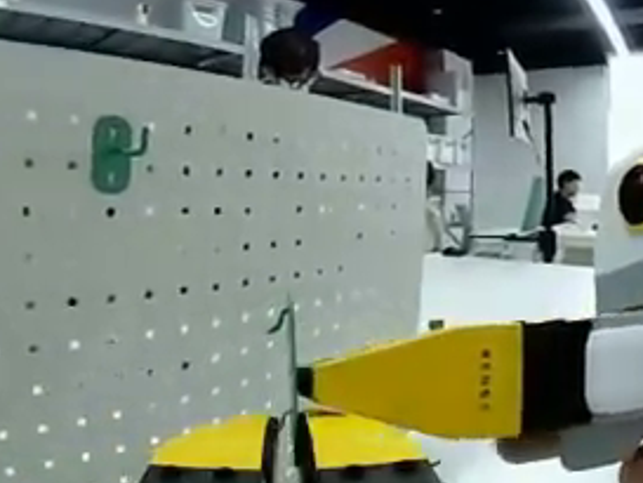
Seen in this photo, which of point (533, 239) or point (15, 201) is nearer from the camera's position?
point (15, 201)

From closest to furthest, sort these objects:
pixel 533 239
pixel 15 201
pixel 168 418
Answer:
pixel 15 201, pixel 168 418, pixel 533 239

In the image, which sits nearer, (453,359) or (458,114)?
(453,359)

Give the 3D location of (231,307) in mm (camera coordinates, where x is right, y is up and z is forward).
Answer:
(-62, -47, 345)

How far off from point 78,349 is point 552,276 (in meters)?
1.65

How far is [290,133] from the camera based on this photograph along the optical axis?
0.37 meters

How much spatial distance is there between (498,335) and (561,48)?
19.246 feet

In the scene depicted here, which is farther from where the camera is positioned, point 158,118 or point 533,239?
point 533,239

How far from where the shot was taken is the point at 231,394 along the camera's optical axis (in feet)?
1.16

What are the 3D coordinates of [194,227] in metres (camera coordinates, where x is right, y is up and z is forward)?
(-0.082, 0.008, 0.314)

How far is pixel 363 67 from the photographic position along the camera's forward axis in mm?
4337

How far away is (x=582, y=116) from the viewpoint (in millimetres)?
4973

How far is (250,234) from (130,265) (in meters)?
0.10

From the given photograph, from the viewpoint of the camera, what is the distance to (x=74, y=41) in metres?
2.23

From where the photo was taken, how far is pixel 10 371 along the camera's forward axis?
0.757ft

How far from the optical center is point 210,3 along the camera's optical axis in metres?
2.51

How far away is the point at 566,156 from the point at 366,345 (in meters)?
5.45

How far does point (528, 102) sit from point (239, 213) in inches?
81.98

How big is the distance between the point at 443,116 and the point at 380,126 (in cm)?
442.4

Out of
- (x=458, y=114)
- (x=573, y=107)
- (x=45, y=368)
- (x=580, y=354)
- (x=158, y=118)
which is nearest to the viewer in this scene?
(x=580, y=354)

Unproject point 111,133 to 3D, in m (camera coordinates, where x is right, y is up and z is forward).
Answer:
(-0.120, 0.060, 0.262)

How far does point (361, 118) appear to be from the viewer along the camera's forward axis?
1.418 ft

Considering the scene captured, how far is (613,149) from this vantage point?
15.932ft
